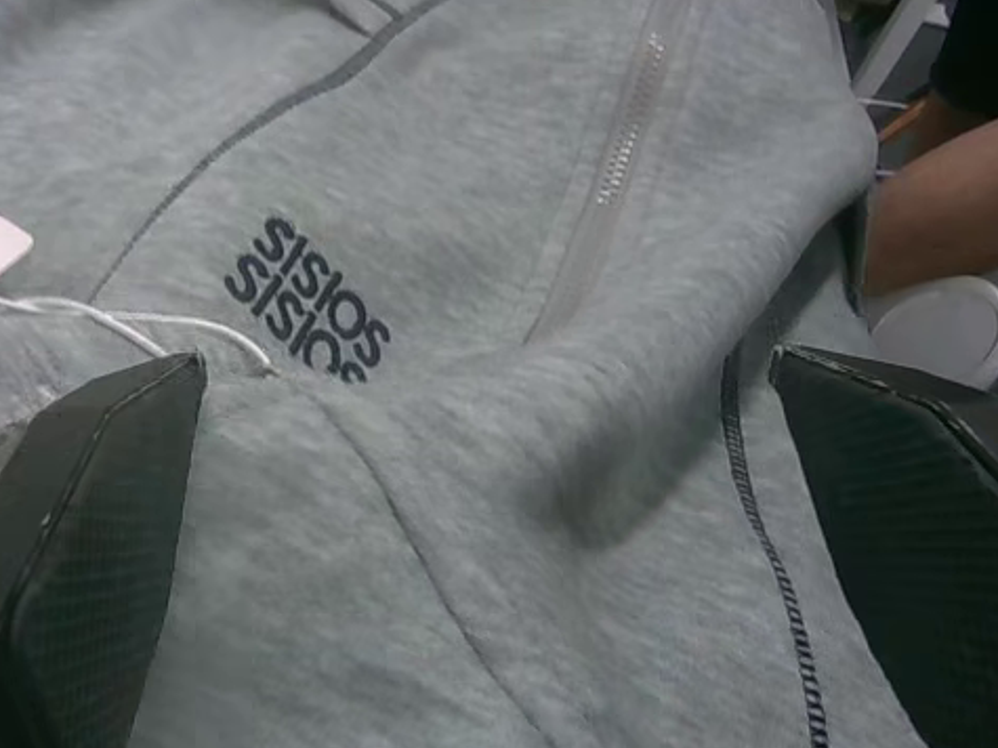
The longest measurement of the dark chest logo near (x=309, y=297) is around 1.4 inches.
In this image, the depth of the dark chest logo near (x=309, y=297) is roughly 6.2 inches.
